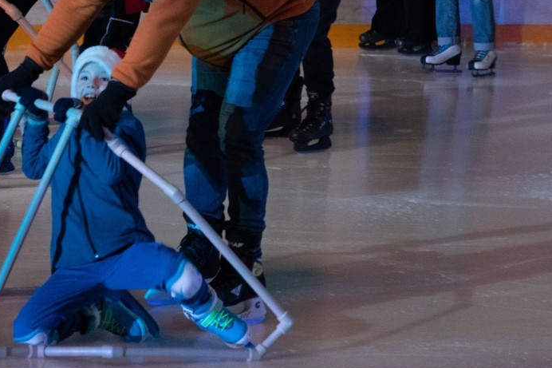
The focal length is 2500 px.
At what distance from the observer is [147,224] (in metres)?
8.80

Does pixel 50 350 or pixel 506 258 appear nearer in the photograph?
pixel 50 350

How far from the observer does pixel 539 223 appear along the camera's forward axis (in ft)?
30.6

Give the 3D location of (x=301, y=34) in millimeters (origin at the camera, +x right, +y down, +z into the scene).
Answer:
(74, -426, 7127)

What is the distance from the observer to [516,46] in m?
19.4

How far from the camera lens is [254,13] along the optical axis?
6.84m

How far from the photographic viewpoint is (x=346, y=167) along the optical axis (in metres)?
10.9

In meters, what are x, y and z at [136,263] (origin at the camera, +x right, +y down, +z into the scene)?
(-0.34, 0.19, 6.02)

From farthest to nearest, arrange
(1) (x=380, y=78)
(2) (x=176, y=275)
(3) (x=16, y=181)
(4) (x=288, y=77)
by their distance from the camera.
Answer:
(1) (x=380, y=78) → (3) (x=16, y=181) → (4) (x=288, y=77) → (2) (x=176, y=275)

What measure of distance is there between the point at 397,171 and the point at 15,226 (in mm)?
2606

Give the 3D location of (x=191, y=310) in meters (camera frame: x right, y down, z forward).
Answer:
(-0.21, 0.32, 6.21)

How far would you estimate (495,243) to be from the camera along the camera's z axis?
8729 mm

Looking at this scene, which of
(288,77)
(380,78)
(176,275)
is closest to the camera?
(176,275)

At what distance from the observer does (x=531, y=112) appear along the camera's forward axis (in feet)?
45.5

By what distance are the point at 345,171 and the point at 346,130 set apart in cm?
182

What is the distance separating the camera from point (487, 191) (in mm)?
10220

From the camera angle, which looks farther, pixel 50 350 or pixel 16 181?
pixel 16 181

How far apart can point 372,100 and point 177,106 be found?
1.38 meters

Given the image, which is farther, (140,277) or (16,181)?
(16,181)

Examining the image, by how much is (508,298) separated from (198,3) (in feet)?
5.99

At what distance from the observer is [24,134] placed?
6384 millimetres

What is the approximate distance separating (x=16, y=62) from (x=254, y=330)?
9140 millimetres

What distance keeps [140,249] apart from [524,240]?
303 cm
